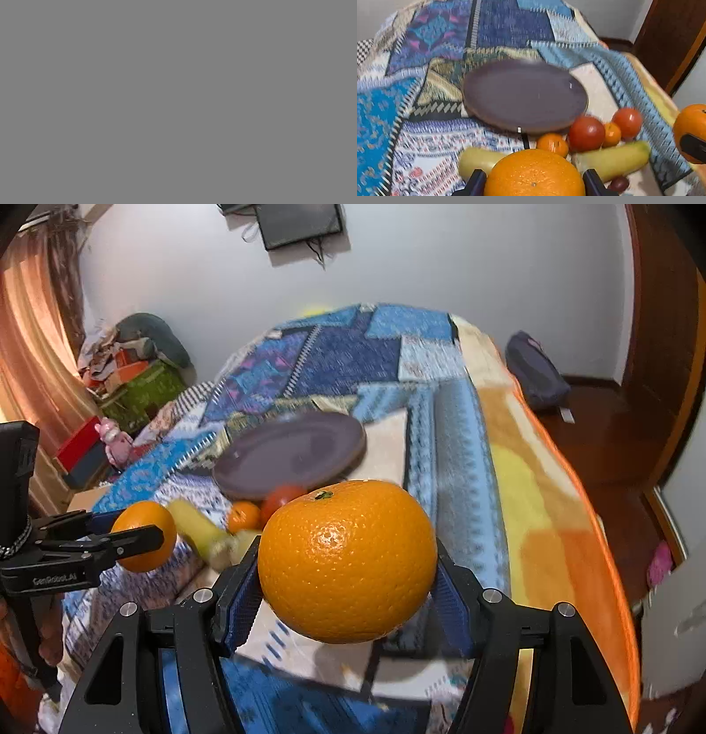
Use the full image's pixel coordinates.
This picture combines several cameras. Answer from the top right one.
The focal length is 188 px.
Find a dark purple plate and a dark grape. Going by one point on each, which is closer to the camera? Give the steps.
Dark purple plate: pixel (524, 98), depth ~ 28.5 cm
Dark grape: pixel (619, 184), depth ~ 19.0 cm
Comparison: 19.0 < 28.5
Answer: dark grape
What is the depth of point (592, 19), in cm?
162.7
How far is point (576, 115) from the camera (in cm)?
25.5
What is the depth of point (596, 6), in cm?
150.5
